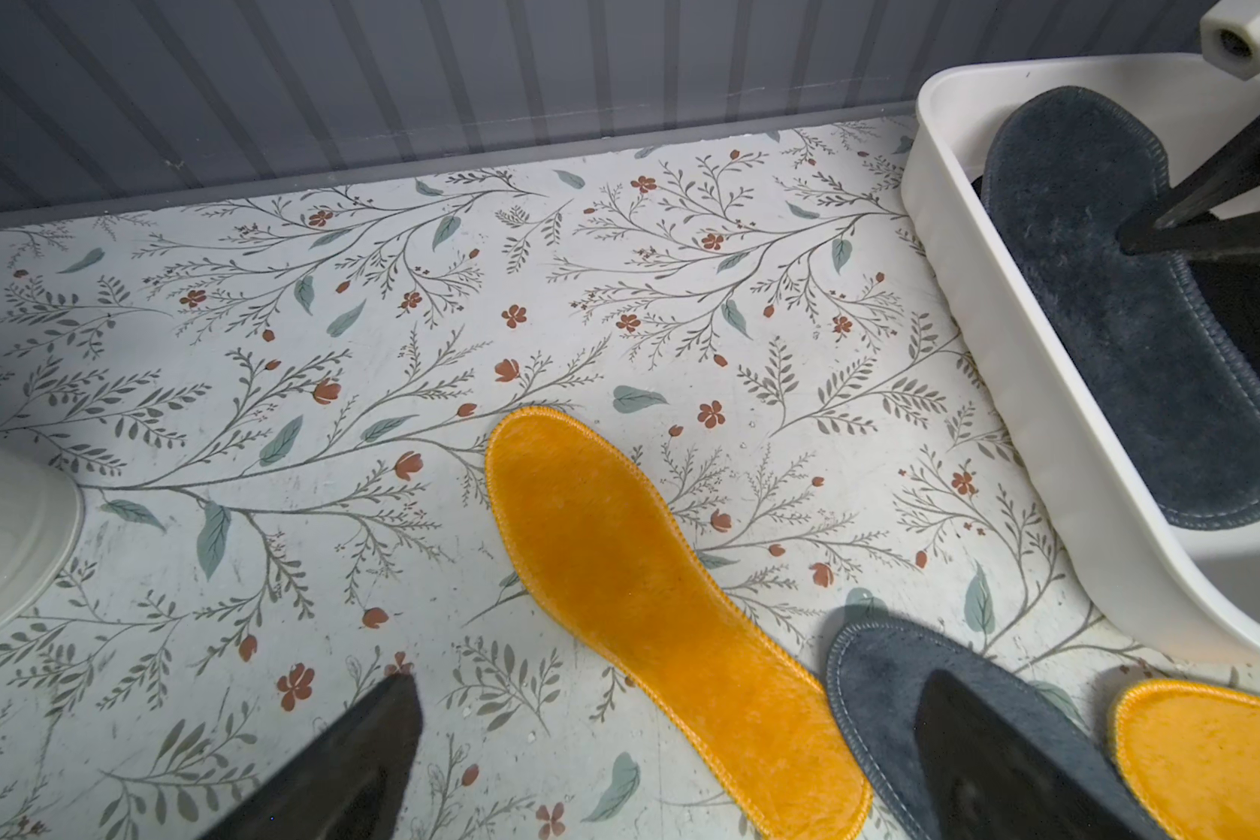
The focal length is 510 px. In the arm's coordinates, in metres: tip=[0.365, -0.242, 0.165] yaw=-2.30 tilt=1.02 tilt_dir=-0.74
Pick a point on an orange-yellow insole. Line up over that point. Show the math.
Orange-yellow insole: pixel (602, 557)
Going straight down, the gripper lands at: (661, 724)
Gap right in the picture ≈ -0.029 m
Gap up in the picture ≈ 0.068 m
Picture right, in the arm's axes = (cos(yaw), sin(yaw)) = (cos(-2.30), sin(-2.30)) = (-0.666, -0.746)
Picture up, in the arm's axes = (-sin(yaw), cos(yaw)) = (0.746, -0.666)
Move = gap right · picture right + gap up · picture up = -0.029 · (-0.666, -0.746) + 0.068 · (0.746, -0.666) = (0.070, -0.024) m
Goal = tip + move = (0.365, -0.242) + (0.070, -0.024) = (0.435, -0.266) m
Length of the move = √(0.070² + (-0.024)²) = 0.074 m
Lined up to begin with (within 0.02 m)? 0.074 ≥ 0.02, so no
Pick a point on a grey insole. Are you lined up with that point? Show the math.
Grey insole: pixel (1074, 159)
Going straight down, the gripper lands at: (661, 724)
Gap right in the picture ≈ 0.235 m
Gap up in the picture ≈ 0.261 m
Picture right, in the arm's axes = (cos(yaw), sin(yaw)) = (cos(-2.30), sin(-2.30)) = (-0.666, -0.746)
Picture up, in the arm's axes = (-sin(yaw), cos(yaw)) = (0.746, -0.666)
Move = gap right · picture right + gap up · picture up = 0.235 · (-0.666, -0.746) + 0.261 · (0.746, -0.666) = (0.038, -0.349) m
Goal = tip + move = (0.365, -0.242) + (0.038, -0.349) = (0.403, -0.591) m
Length of the move = √(0.038² + (-0.349)²) = 0.351 m
Lined up (within 0.02 m)? 0.351 ≥ 0.02, so no
